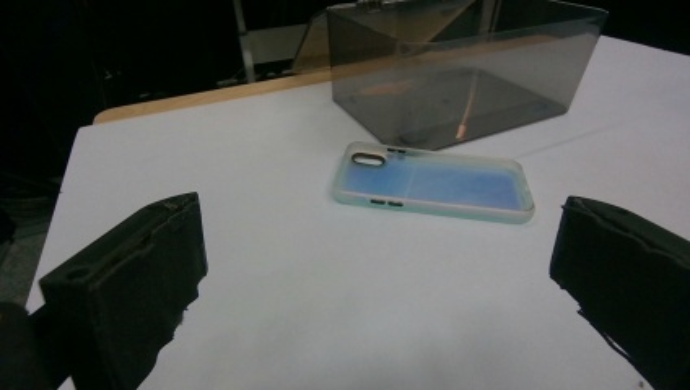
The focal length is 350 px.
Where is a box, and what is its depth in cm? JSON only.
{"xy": [464, 69], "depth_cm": 28.4}
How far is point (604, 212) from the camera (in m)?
0.078
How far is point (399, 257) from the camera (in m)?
0.226
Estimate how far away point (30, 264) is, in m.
1.078
